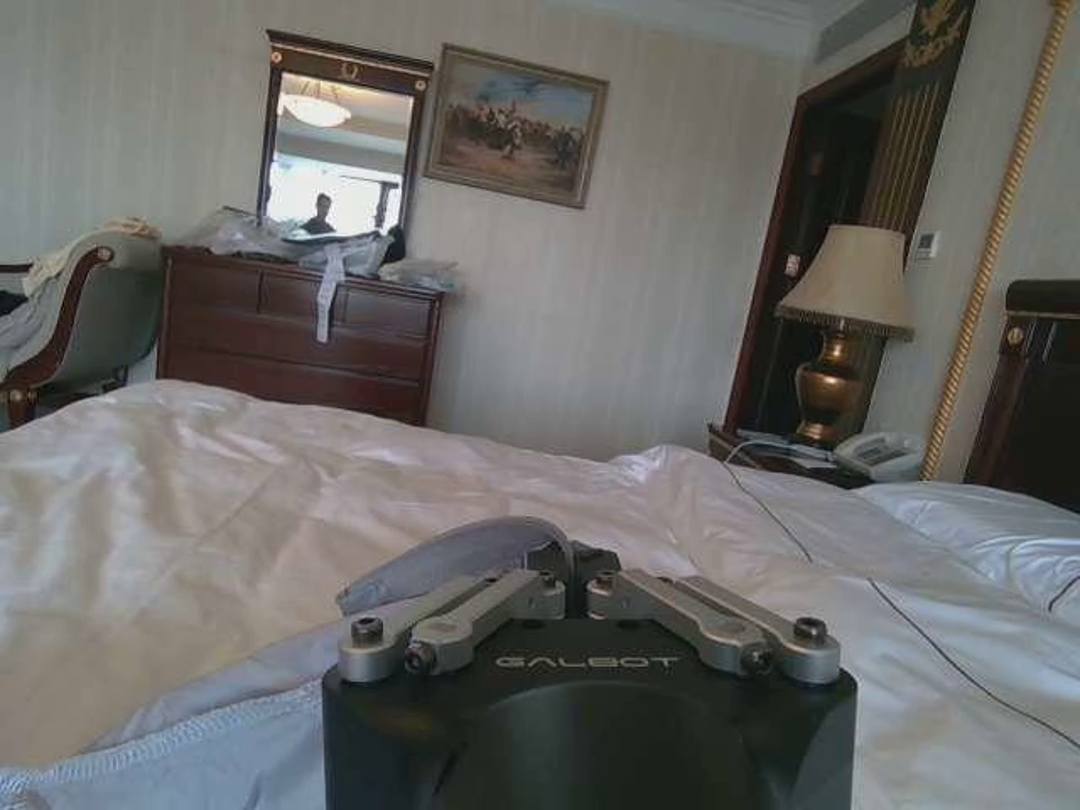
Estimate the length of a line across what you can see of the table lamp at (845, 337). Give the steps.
Actual size ≈ 59.4 cm
Edge pixels: (835, 225), (852, 404)
Size in the image = √((852 - 835)² + (404 - 225)²) = 180 px
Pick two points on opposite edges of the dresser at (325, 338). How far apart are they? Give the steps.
Actual size ≈ 114.5 cm
Edge pixels: (164, 312), (433, 357)
Size in the image = √((433 - 164)² + (357 - 312)²) = 273 px
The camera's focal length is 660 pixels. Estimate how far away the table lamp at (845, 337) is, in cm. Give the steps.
Depth = focal length × actual size / size in the image = 660 × 59.4 / 180 = 217.8 cm
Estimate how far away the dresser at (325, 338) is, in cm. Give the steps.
Depth = focal length × actual size / size in the image = 660 × 114.5 / 273 = 276.8 cm
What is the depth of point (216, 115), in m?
3.09
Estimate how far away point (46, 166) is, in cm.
306.2
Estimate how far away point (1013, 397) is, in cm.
169.5
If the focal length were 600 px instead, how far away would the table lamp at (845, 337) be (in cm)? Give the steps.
Depth = focal length × actual size / size in the image = 600 × 59.4 / 180 = 198.0 cm
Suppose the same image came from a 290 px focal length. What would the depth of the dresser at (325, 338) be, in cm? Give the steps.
Depth = focal length × actual size / size in the image = 290 × 114.5 / 273 = 121.6 cm
